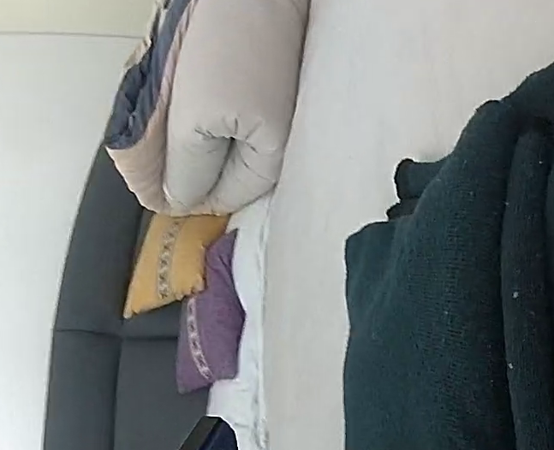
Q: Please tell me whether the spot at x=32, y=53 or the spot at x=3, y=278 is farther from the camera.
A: The spot at x=32, y=53.
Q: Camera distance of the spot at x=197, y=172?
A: 1.58 meters.
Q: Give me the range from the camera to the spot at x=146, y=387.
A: 2.11 meters.
